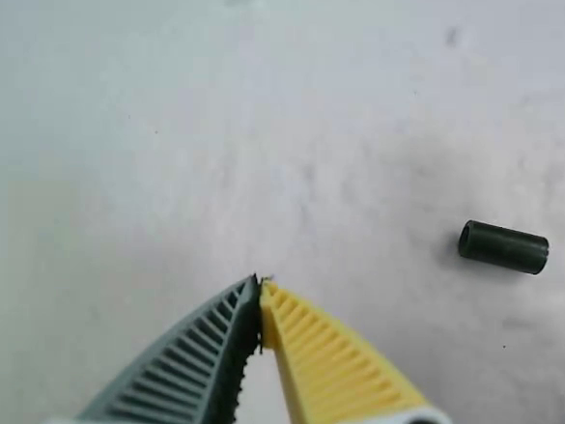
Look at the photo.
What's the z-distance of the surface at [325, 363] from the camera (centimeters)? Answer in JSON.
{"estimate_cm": 9.9}
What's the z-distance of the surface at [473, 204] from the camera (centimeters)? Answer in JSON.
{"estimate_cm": 23.8}
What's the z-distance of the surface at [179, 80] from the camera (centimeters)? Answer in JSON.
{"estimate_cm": 29.5}
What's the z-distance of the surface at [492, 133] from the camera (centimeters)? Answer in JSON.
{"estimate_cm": 25.4}
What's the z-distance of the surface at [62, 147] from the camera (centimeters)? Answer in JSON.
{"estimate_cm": 28.2}
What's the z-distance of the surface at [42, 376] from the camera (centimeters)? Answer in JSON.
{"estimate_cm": 22.2}
